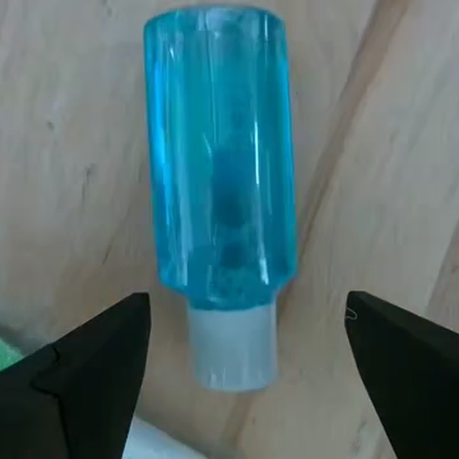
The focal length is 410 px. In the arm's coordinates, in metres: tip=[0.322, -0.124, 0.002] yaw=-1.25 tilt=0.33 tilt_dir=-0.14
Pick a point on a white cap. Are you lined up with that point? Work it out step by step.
White cap: pixel (233, 342)
Going straight down, the gripper lands at: (245, 305)
Offset right in the picture: about -0.005 m
Offset up in the picture: about -0.006 m
Picture right, in the arm's axes = (cos(yaw), sin(yaw)) = (cos(-1.25), sin(-1.25)) = (0.315, -0.949)
Picture up, in the arm's axes = (-sin(yaw), cos(yaw)) = (0.949, 0.315)
Move = offset right * picture right + offset up * picture up = -0.005 * (0.315, -0.949) + (-0.006) * (0.949, 0.315) = (-0.007, 0.003) m
Target = tip + move = (0.322, -0.124) + (-0.007, 0.003) = (0.315, -0.121) m
Length of the move = sqrt((-0.007)^2 + 0.003^2) = 0.008 m
Lined up (within 0.02 m)? 0.008 < 0.02, so yes
